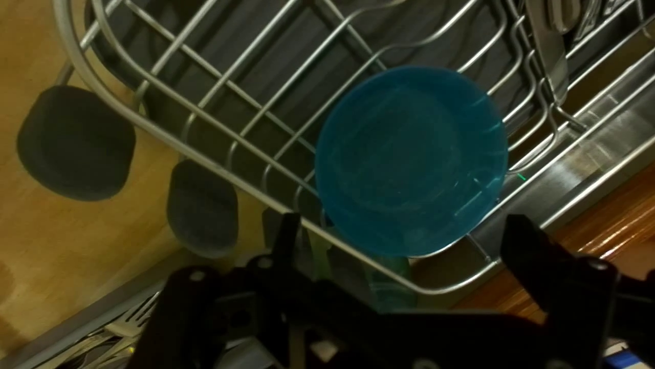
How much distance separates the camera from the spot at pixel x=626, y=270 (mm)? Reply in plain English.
By my estimate, the spot at pixel x=626, y=270 is 304 millimeters from the camera.
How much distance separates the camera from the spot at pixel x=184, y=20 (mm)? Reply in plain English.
By my estimate, the spot at pixel x=184, y=20 is 211 millimeters from the camera.
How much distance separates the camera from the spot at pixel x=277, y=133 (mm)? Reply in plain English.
By my estimate, the spot at pixel x=277, y=133 is 261 millimeters from the camera.
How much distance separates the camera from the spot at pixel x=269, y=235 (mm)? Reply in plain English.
By my estimate, the spot at pixel x=269, y=235 is 223 millimeters from the camera.
